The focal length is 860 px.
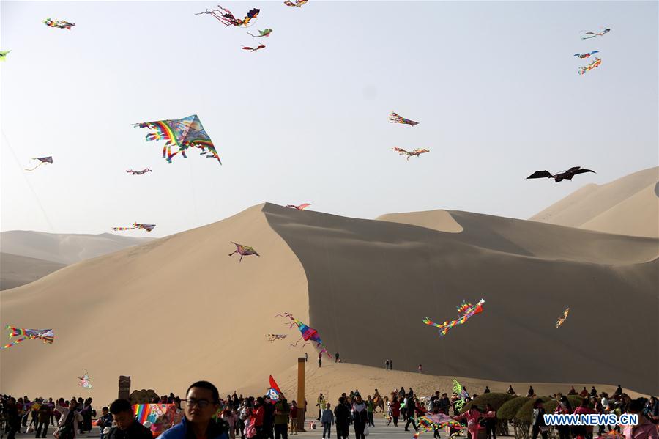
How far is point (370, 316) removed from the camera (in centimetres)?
5347

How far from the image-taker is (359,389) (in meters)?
39.0

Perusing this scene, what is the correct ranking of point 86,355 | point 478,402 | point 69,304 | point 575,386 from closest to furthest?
point 478,402
point 575,386
point 86,355
point 69,304

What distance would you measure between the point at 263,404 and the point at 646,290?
56677 mm

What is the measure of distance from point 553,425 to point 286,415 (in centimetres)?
626

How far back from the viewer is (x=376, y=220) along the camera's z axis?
7869 cm

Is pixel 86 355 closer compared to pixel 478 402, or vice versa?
pixel 478 402

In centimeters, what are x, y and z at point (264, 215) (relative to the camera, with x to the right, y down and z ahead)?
(-556, -31, 7400)

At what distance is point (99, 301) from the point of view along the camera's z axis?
6588 centimetres

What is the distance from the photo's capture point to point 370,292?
57000mm

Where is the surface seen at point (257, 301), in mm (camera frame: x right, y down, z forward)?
(-4691, 5333, 56094)

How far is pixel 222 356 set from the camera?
49656mm

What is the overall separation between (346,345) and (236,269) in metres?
17.2

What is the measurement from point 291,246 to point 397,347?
15.2m

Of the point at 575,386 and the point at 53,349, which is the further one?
the point at 53,349

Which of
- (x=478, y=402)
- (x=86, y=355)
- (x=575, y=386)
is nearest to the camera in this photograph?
(x=478, y=402)

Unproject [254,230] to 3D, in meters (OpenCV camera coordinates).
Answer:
(-6.11, 0.89, 70.25)

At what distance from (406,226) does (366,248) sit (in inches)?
489

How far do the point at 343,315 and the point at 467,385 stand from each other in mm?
12966

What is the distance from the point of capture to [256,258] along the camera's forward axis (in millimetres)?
64125

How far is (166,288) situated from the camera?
63938 mm

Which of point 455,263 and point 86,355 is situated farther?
point 455,263

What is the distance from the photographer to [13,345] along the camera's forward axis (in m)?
59.4
